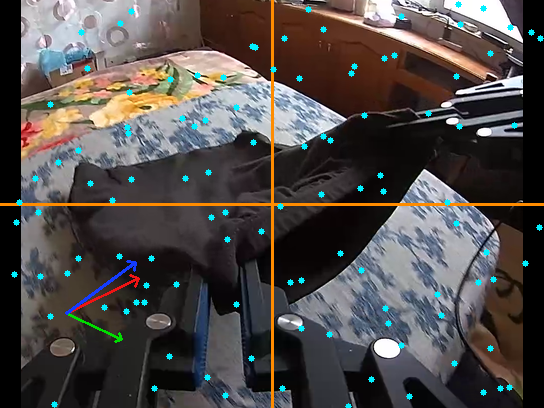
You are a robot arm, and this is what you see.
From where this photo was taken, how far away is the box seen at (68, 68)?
134.5 centimetres
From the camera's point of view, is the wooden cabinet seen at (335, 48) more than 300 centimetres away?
No
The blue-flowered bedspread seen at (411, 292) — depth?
25.8 centimetres
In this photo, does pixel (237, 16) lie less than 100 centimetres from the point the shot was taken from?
No
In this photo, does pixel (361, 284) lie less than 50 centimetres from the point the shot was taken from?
Yes
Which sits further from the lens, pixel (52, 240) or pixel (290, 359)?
Pixel (52, 240)
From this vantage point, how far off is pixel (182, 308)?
8.2 centimetres
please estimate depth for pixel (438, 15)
122.1 centimetres
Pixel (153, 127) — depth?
39.8 centimetres
